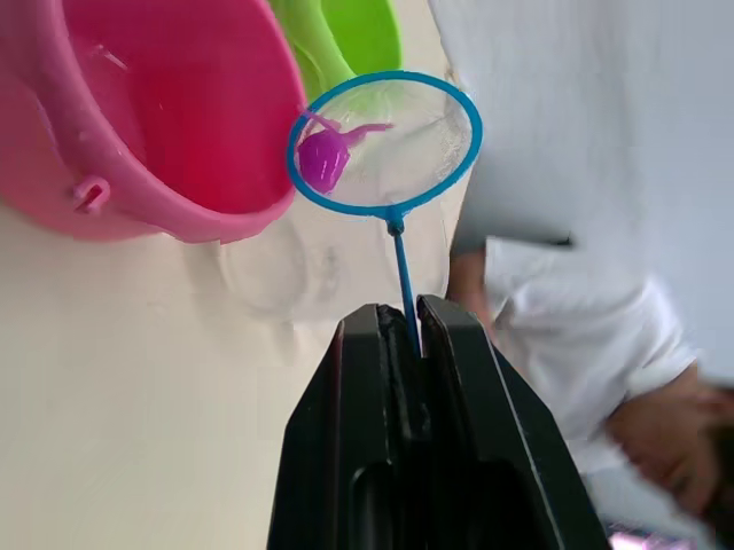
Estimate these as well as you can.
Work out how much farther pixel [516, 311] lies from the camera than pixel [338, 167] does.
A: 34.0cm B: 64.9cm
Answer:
B
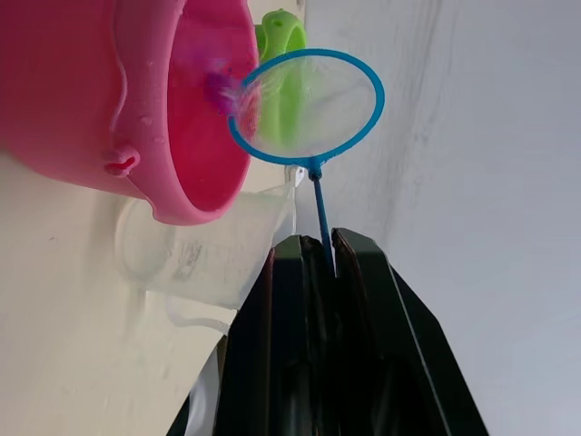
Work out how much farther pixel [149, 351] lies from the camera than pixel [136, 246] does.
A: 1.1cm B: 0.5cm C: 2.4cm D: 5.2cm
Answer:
D
